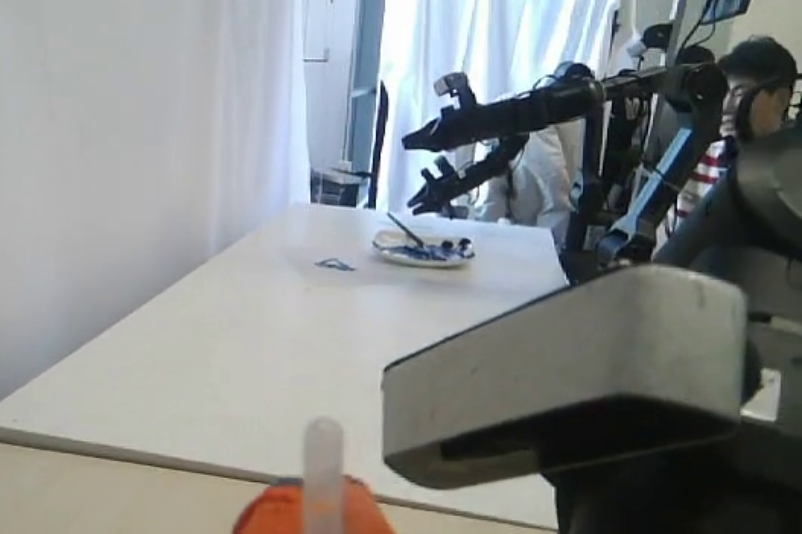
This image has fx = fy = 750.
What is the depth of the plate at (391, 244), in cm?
175.5
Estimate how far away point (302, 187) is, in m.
2.35
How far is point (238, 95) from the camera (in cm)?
176.1
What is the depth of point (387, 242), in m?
1.83
